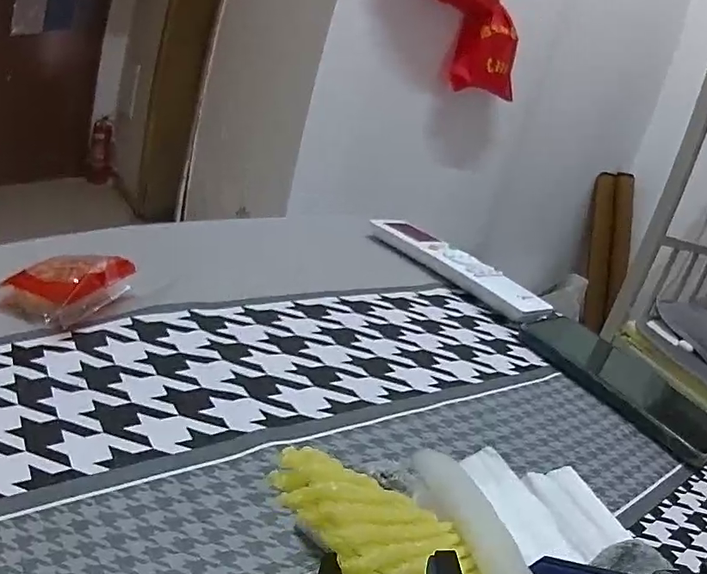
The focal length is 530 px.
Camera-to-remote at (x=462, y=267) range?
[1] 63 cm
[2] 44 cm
[2] 44 cm
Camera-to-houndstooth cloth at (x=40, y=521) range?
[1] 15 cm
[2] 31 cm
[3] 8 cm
[1] 15 cm
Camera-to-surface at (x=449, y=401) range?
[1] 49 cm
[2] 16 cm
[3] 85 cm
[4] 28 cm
[4] 28 cm
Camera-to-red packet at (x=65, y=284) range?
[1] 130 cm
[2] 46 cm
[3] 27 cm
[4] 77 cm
[3] 27 cm
